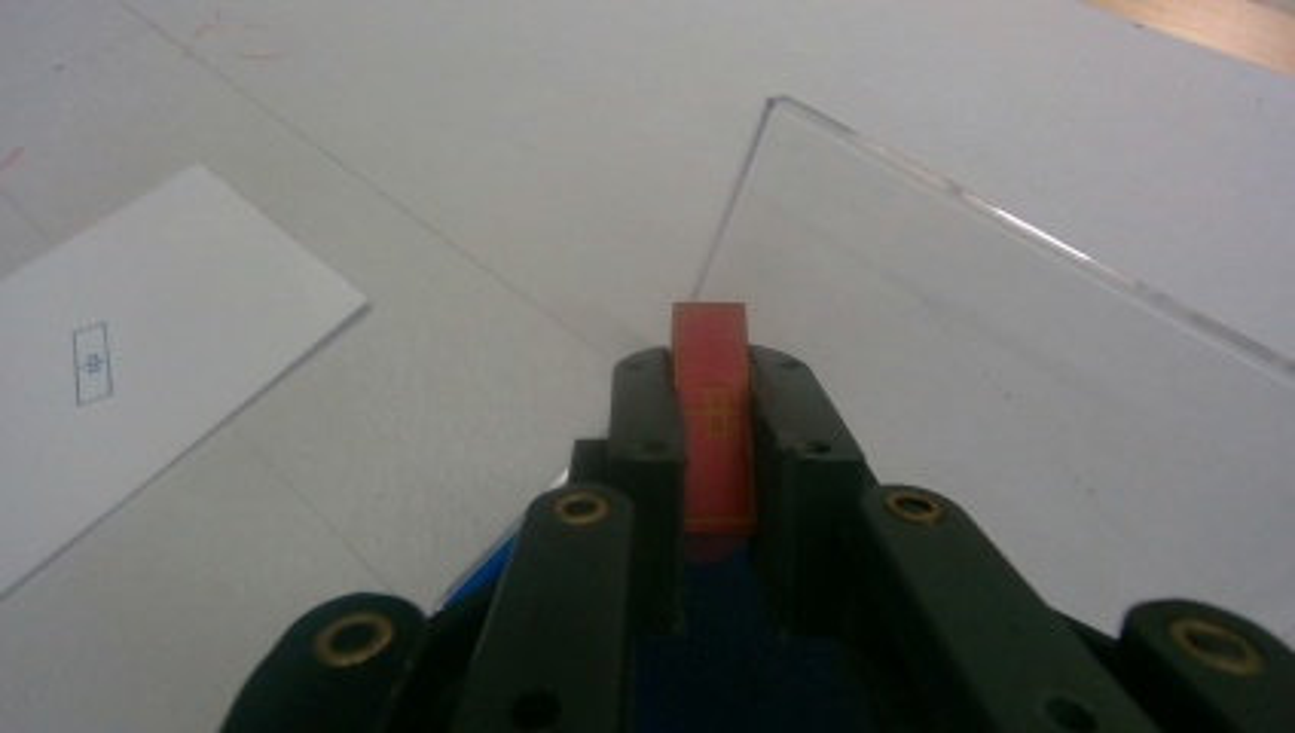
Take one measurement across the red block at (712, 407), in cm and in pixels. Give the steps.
True size ≈ 4.0 cm
Endpoints: (709, 302), (717, 556)
Apparent size = √((717 - 709)² + (556 - 302)²) = 254 px
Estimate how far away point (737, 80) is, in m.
0.284
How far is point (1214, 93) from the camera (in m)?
0.282
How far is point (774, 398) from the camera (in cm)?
8.9
